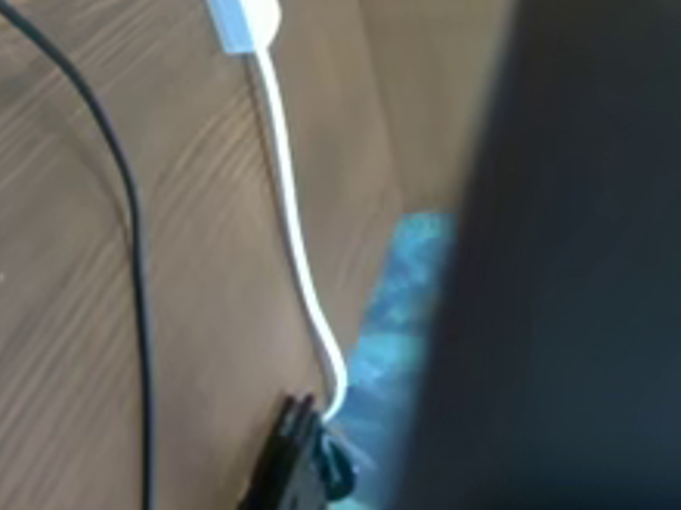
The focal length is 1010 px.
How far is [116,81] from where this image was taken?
1.783ft

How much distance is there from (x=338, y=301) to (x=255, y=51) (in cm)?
25.0

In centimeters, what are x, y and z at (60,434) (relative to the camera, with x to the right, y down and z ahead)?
(-11.6, 7.6, 47.9)

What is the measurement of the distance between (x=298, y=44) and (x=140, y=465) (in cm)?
38.9

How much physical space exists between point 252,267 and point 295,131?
0.141 metres

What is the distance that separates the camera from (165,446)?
0.565 m

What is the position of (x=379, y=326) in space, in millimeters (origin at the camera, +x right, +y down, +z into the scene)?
(40, 66, 969)

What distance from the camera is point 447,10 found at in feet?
3.231

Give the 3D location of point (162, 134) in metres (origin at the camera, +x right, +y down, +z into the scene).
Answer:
(-0.095, -0.068, 0.588)

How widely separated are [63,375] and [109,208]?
88 millimetres

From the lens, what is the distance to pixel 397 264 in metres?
1.061

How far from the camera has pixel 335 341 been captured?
2.698 feet

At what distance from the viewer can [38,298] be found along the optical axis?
1.540 feet

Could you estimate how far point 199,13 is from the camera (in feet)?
2.104

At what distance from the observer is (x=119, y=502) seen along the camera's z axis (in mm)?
519

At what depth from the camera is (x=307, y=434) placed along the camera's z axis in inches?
27.80

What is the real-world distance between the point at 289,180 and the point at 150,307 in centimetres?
21.2
